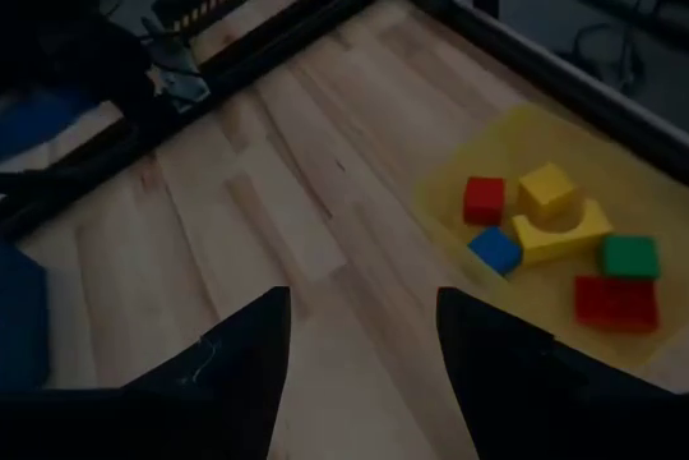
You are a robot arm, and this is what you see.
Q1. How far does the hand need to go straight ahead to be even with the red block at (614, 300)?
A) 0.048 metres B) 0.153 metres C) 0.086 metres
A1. B

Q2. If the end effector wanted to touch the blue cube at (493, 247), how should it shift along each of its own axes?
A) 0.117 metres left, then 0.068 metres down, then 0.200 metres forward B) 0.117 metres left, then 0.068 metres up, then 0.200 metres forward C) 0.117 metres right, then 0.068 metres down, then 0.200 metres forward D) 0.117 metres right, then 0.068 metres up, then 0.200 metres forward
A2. C

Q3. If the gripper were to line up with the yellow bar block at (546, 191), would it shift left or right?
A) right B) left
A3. A

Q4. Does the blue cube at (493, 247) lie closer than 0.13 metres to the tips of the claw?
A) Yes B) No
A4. B

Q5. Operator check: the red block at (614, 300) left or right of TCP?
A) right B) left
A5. A

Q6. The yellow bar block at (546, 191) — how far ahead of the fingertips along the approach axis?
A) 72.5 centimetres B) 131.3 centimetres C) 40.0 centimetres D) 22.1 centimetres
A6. D

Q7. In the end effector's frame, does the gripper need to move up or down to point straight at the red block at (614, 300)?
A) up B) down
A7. B

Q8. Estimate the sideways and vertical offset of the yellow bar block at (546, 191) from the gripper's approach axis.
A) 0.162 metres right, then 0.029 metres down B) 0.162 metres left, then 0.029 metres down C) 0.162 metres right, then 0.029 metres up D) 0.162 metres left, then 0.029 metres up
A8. A

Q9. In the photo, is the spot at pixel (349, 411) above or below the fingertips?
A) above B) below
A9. B

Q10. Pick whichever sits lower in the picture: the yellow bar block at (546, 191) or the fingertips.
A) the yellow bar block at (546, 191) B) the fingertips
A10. B

